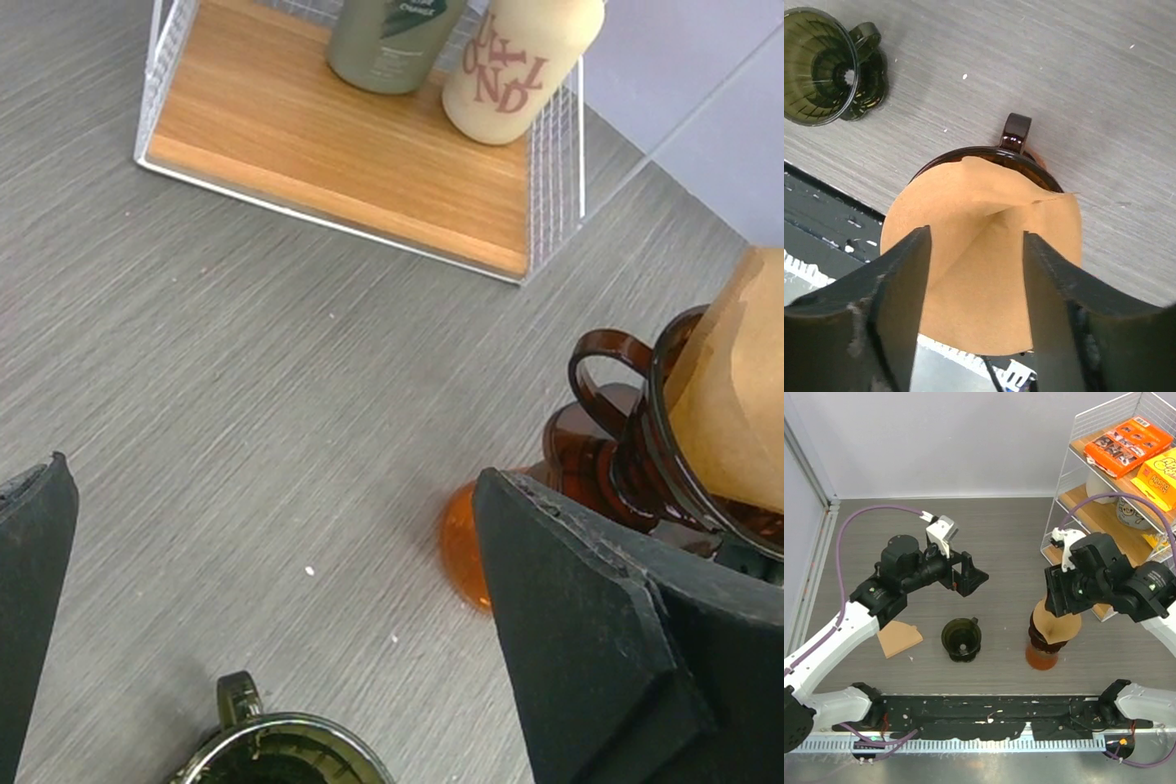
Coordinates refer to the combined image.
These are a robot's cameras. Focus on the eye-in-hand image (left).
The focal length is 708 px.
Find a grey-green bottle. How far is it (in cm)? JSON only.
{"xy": [396, 36], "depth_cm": 51.5}
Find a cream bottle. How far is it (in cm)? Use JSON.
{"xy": [523, 58], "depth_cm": 50.2}
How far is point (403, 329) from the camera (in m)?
0.496
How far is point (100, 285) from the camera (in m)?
0.447
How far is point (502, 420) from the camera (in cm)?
48.8
